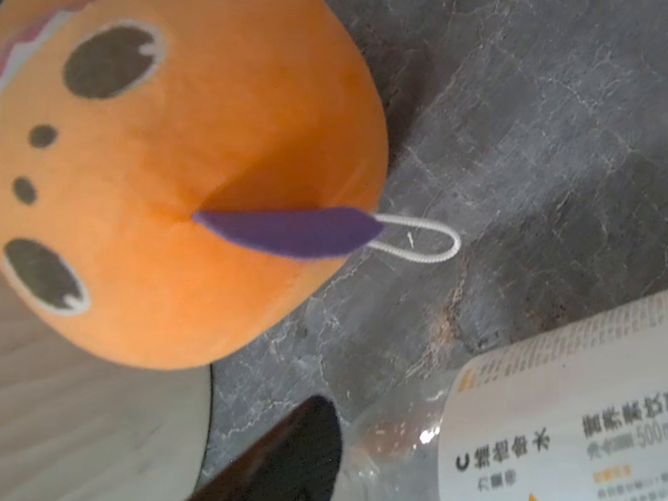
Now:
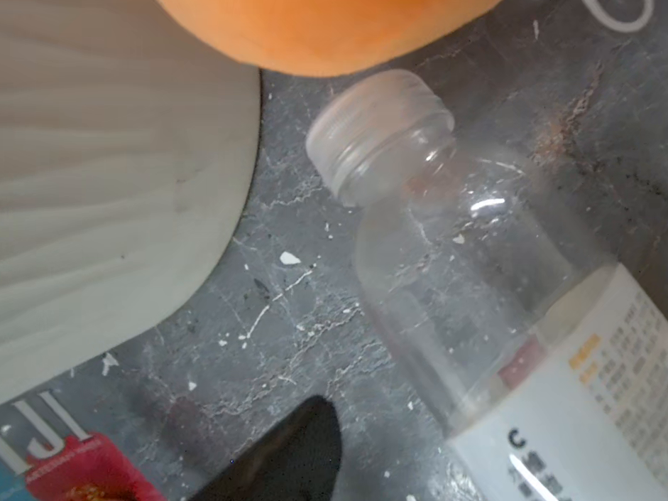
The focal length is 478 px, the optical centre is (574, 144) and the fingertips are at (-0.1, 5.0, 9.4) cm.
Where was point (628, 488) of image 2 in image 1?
out of view
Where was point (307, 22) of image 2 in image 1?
[180, 345]
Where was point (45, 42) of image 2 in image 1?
[6, 386]
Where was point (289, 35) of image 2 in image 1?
[172, 354]
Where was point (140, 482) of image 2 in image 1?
out of view
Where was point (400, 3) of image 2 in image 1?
[246, 311]
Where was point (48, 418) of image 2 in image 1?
out of view
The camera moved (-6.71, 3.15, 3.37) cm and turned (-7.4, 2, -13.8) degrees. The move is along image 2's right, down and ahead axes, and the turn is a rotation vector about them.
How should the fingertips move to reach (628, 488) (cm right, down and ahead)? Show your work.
Match in image 1: out of view, so can't triangulate
Depth ≈ 11.0 cm
Right of the camera ≈ 1.3 cm
Down from the camera ≈ 7.4 cm
Offset = (right, down, depth) - fingertips = (1.3, 7.4, 11.0) - (-0.1, 5.0, 9.4) = (1.4, 2.4, 1.6) cm
Would the fingertips close on that exact spot? no
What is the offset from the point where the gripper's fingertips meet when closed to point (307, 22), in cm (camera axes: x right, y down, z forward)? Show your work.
Match in image 1: (180, 345)
Lens distortion: small
With the camera's turn undone = (180, 345) rotated by (7.4, -2, 13.8) degrees = (135, 182)
Shift in x = 135 - 307 = -172 px
Pixels from centre = 135 - 574 = -439 px
Depth = (focal length · move right - pixels from centre · move ahead) / shift = (478 · (-6.71) - (-439) · 3.37) / (-172) = (-3207.38 - (-1479.43)) / (-172) = -1727.95 / (-172) = 10.0 cm
Right of the camera ≈ -5.5 cm
Down from the camera ≈ -2.4 cm
Offset = (right, down, depth) - fingertips = (-5.5, -2.4, 10.0) - (-0.1, 5.0, 9.4) = (-5.4, -7.4, 0.6) cm
Would the fingertips close on that exact spot? no
